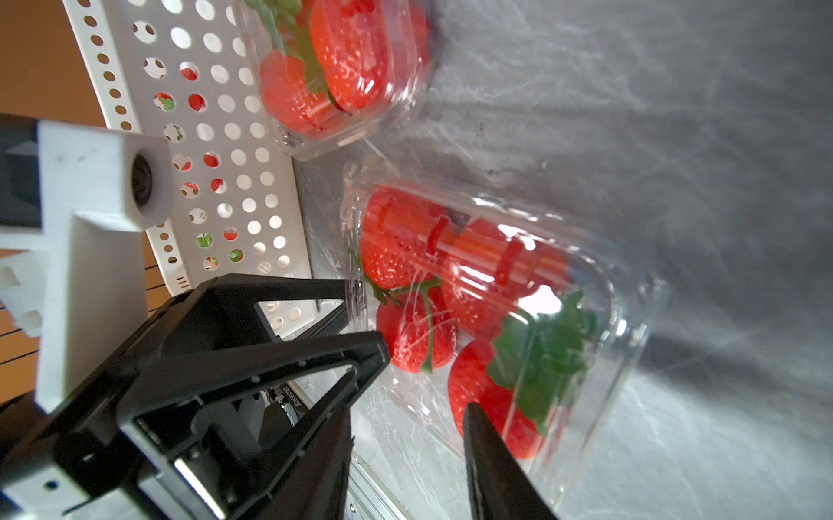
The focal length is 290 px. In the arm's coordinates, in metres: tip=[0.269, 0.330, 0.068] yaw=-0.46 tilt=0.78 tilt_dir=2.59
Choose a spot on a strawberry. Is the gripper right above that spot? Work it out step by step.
Strawberry: at (418, 327)
Going straight down, the gripper lands at: (453, 379)
Offset right in the picture ~ -0.021 m
Offset up in the picture ~ 0.010 m
Picture right, in the arm's axes = (cos(yaw), sin(yaw)) = (cos(-0.46), sin(-0.46)) = (0.896, -0.444)
Picture up, in the arm's axes = (-sin(yaw), cos(yaw)) = (0.444, 0.896)
Move = offset right * picture right + offset up * picture up = -0.021 * (0.896, -0.444) + 0.010 * (0.444, 0.896) = (-0.014, 0.018) m
Target = tip + move = (0.269, 0.330) + (-0.014, 0.018) = (0.255, 0.348) m
Length of the move = sqrt((-0.014)**2 + 0.018**2) = 0.023 m
Lined up (within 0.02 m)? 0.023 >= 0.02, so no
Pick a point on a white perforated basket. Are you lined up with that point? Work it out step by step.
White perforated basket: at (143, 40)
Going straight down, the gripper lands at: (453, 379)
Offset right in the picture ~ -0.172 m
Offset up in the picture ~ 0.119 m
Picture right, in the arm's axes = (cos(yaw), sin(yaw)) = (cos(-0.46), sin(-0.46)) = (0.896, -0.444)
Picture up, in the arm's axes = (-sin(yaw), cos(yaw)) = (0.444, 0.896)
Move = offset right * picture right + offset up * picture up = -0.172 * (0.896, -0.444) + 0.119 * (0.444, 0.896) = (-0.101, 0.183) m
Target = tip + move = (0.269, 0.330) + (-0.101, 0.183) = (0.168, 0.513) m
Length of the move = sqrt((-0.101)**2 + 0.183**2) = 0.209 m
Lined up (within 0.02 m)? 0.209 >= 0.02, so no
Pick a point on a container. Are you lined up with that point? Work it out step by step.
Container: at (351, 55)
Going straight down, the gripper lands at: (453, 379)
Offset right in the picture ~ -0.043 m
Offset up in the picture ~ 0.102 m
Picture right, in the arm's axes = (cos(yaw), sin(yaw)) = (cos(-0.46), sin(-0.46)) = (0.896, -0.444)
Picture up, in the arm's axes = (-sin(yaw), cos(yaw)) = (0.444, 0.896)
Move = offset right * picture right + offset up * picture up = -0.043 * (0.896, -0.444) + 0.102 * (0.444, 0.896) = (0.007, 0.110) m
Target = tip + move = (0.269, 0.330) + (0.007, 0.110) = (0.276, 0.440) m
Length of the move = sqrt(0.007**2 + 0.110**2) = 0.110 m
Lined up (within 0.02 m)? 0.110 >= 0.02, so no
